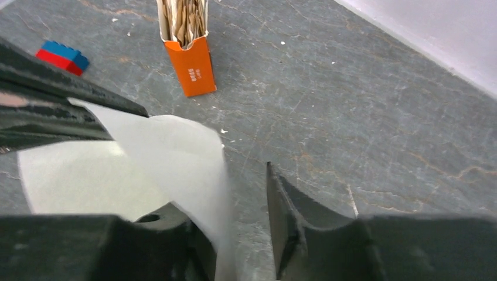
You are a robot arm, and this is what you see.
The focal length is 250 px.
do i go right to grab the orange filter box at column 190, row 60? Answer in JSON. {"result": false}
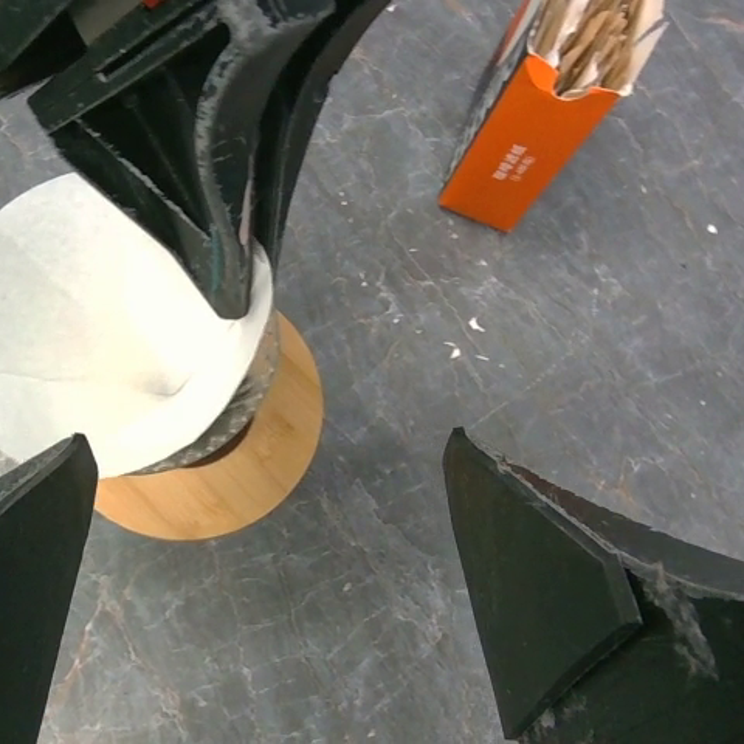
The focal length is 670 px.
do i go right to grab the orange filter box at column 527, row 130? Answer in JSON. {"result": true}
